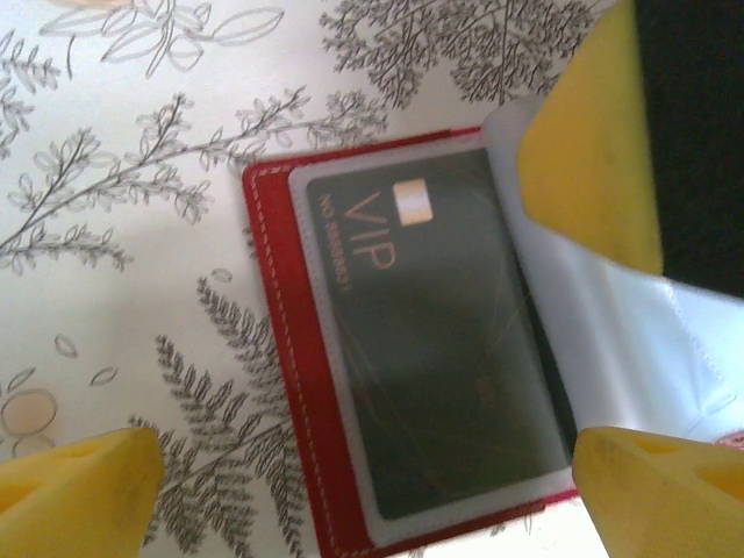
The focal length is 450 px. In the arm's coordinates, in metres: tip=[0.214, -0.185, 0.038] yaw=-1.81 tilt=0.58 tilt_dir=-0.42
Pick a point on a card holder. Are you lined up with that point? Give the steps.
Card holder: at (312, 383)
Spot straight below the gripper: (375, 428)
Error right in the image: about -0.016 m
Error up in the image: about 0.011 m
Image right, in the arm's axes = (cos(yaw), sin(yaw)) = (cos(-1.81), sin(-1.81)) = (-0.237, -0.972)
Image up, in the arm's axes = (-sin(yaw), cos(yaw)) = (0.972, -0.237)
Move = error right * image right + error up * image up = -0.016 * (-0.237, -0.972) + 0.011 * (0.972, -0.237) = (0.014, 0.013) m
Goal = tip + move = (0.214, -0.185) + (0.014, 0.013) = (0.228, -0.172) m
Distance to move = sqrt(0.014^2 + 0.013^2) = 0.019 m
Lined up (within 0.02 m)? 0.019 < 0.02, so yes
